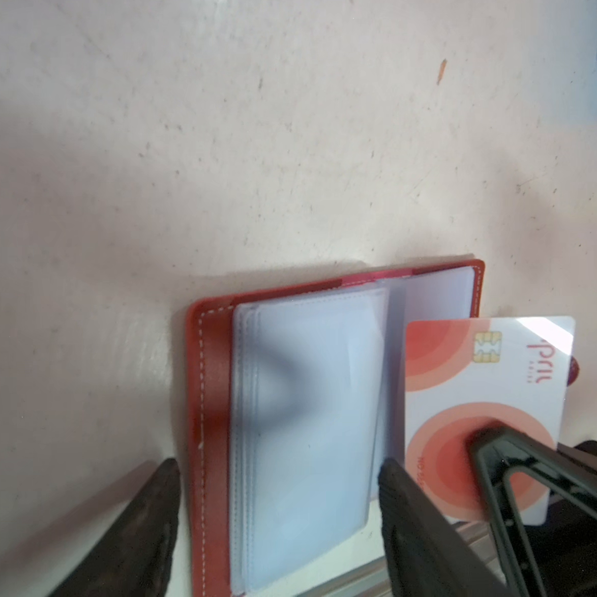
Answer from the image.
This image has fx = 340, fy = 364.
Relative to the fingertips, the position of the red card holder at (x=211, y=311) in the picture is higher.
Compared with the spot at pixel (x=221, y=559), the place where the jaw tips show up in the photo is higher.
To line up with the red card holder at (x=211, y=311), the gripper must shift left.
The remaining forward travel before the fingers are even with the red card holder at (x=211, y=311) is 0.019 m.
